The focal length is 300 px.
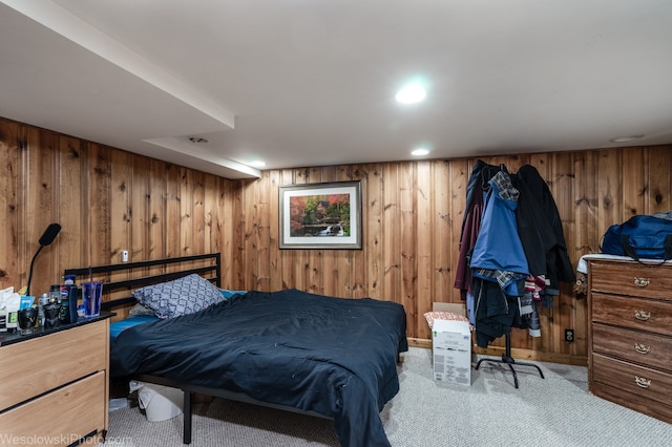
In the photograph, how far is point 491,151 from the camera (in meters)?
3.20

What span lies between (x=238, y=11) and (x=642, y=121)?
9.70 ft

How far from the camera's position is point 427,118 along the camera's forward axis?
2.29 metres

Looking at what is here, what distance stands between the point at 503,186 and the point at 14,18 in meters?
3.11

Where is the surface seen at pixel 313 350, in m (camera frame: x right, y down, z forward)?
(-0.14, 0.79, 1.86)

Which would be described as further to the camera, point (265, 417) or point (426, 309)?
point (426, 309)

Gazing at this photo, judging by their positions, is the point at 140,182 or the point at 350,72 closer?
the point at 350,72

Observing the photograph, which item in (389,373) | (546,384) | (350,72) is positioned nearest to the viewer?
(350,72)

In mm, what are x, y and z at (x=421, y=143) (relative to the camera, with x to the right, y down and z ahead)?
(839, -787, 2943)

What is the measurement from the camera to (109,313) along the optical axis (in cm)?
203

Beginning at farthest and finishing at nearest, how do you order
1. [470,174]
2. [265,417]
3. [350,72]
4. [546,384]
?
[470,174] → [546,384] → [265,417] → [350,72]

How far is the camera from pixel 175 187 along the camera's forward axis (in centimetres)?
336

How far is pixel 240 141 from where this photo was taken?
2.85 meters

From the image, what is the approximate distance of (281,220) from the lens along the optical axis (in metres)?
4.07

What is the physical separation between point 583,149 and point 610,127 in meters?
0.74

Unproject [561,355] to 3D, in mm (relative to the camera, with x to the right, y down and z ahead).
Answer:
(2382, 1394, 3176)

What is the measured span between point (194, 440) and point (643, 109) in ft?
12.5

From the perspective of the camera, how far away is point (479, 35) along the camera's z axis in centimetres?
130

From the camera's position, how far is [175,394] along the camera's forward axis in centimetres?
225

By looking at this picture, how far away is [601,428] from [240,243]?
4.03 meters

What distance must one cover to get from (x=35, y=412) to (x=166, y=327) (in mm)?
813

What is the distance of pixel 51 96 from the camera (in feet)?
5.50

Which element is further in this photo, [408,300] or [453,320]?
[408,300]
